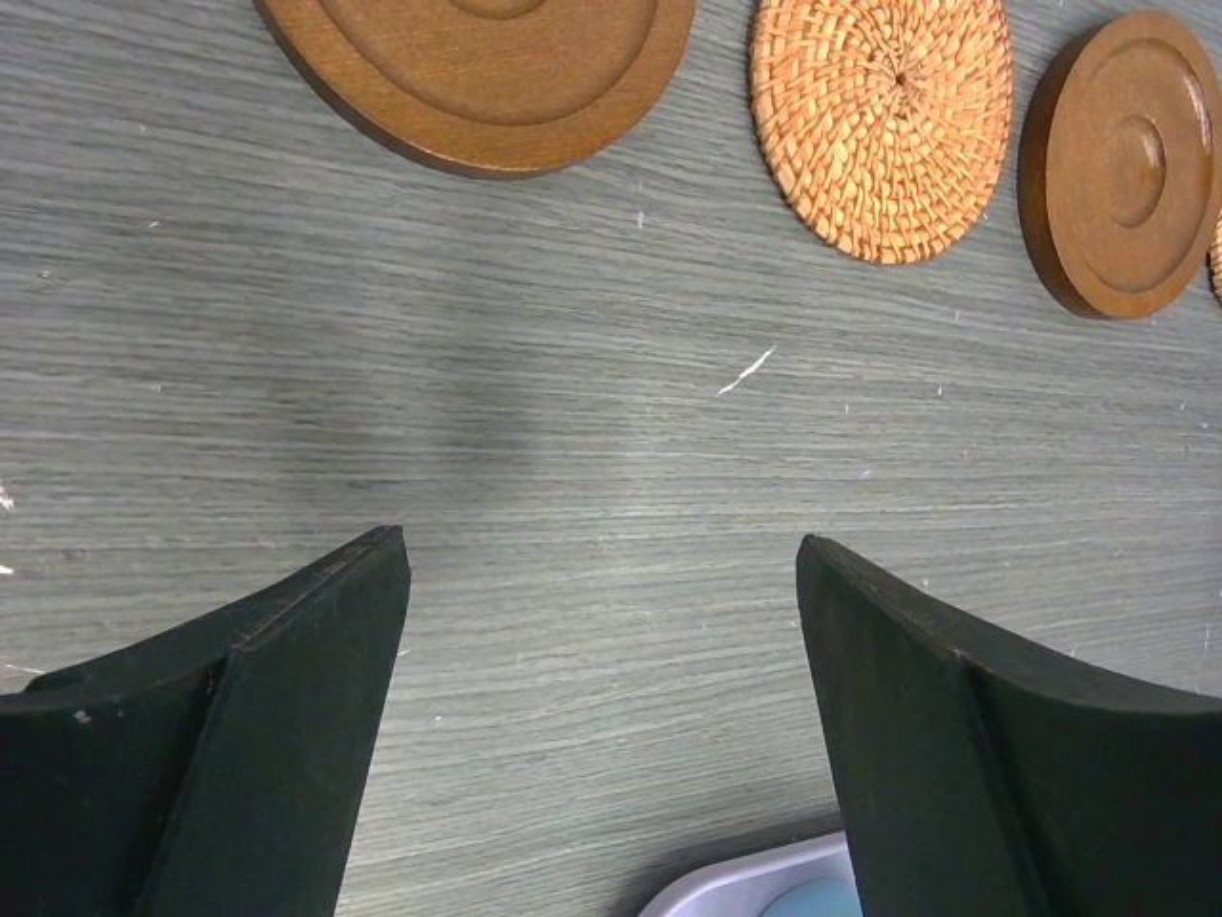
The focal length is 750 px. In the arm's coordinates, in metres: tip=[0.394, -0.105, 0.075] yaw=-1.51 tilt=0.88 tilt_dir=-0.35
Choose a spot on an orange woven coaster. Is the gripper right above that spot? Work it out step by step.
Orange woven coaster: pixel (881, 96)
Where the gripper would land: (508, 505)
Offset right in the picture ≈ 0.115 m
Offset up in the picture ≈ 0.122 m
Picture right, in the arm's axes = (cos(yaw), sin(yaw)) = (cos(-1.51), sin(-1.51)) = (0.061, -0.998)
Picture up, in the arm's axes = (-sin(yaw), cos(yaw)) = (0.998, 0.061)
Move = offset right × picture right + offset up × picture up = 0.115 × (0.061, -0.998) + 0.122 × (0.998, 0.061) = (0.129, -0.107) m
Goal = tip + move = (0.394, -0.105) + (0.129, -0.107) = (0.523, -0.212) m
Length of the move = √(0.129² + (-0.107)²) = 0.168 m
Lined up (within 0.02 m)? 0.168 ≥ 0.02, so no
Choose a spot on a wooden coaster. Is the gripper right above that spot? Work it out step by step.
Wooden coaster: pixel (478, 86)
Where the gripper would land: (508, 505)
Offset right in the picture ≈ -0.012 m
Offset up in the picture ≈ 0.102 m
Picture right, in the arm's axes = (cos(yaw), sin(yaw)) = (cos(-1.51), sin(-1.51)) = (0.061, -0.998)
Picture up, in the arm's axes = (-sin(yaw), cos(yaw)) = (0.998, 0.061)
Move = offset right × picture right + offset up × picture up = -0.012 × (0.061, -0.998) + 0.102 × (0.998, 0.061) = (0.101, 0.018) m
Goal = tip + move = (0.394, -0.105) + (0.101, 0.018) = (0.495, -0.087) m
Length of the move = √(0.101² + 0.018²) = 0.103 m
Lined up (within 0.02 m)? 0.103 ≥ 0.02, so no
